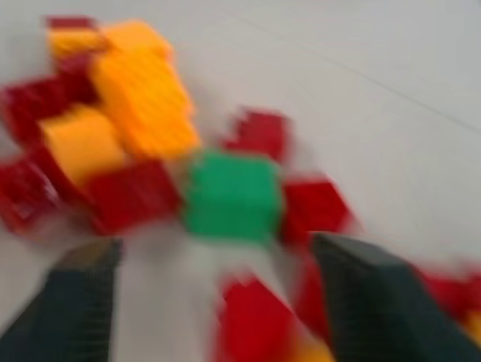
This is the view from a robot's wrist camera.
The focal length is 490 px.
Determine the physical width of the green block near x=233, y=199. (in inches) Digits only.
1.7
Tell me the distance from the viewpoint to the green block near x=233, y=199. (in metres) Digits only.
0.224
